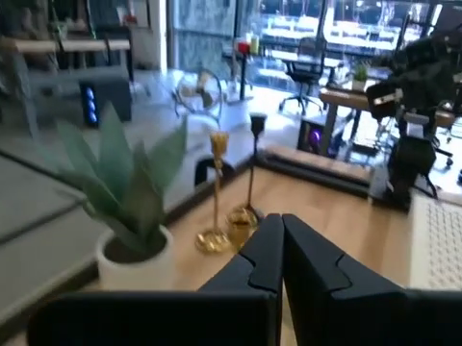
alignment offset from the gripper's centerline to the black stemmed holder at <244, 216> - Left 0.021 m; down 0.104 m.
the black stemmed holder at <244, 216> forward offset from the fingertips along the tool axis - 0.211 m.
